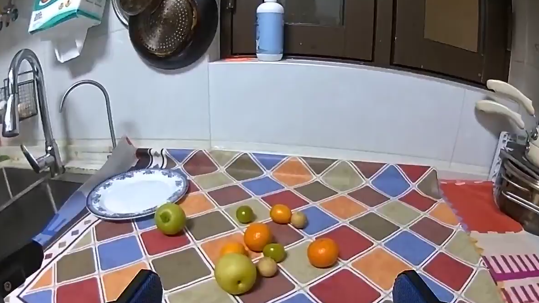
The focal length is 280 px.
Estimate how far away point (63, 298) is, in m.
0.27
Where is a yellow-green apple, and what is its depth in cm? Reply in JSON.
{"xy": [235, 273], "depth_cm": 30.3}
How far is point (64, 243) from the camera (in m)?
0.37
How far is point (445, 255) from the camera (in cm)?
37.7
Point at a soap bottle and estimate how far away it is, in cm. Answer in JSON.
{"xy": [270, 24], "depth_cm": 51.9}
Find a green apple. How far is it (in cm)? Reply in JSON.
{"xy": [170, 218], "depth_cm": 39.8}
